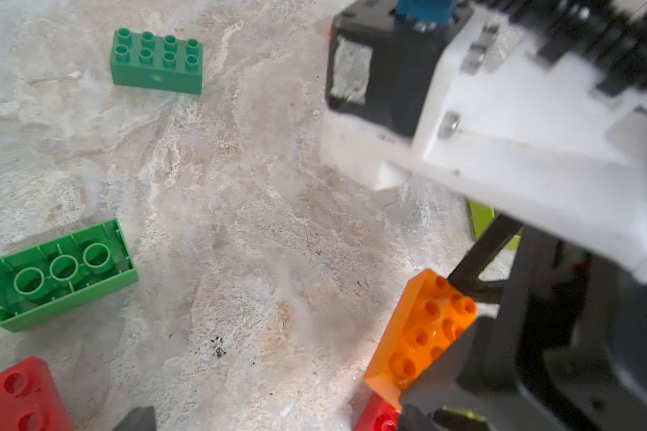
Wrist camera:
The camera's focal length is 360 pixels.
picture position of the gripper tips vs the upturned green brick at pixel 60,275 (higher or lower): Lower.
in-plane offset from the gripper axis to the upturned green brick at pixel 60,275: Left by 111mm, down by 24mm.
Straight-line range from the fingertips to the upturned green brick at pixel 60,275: 146mm.
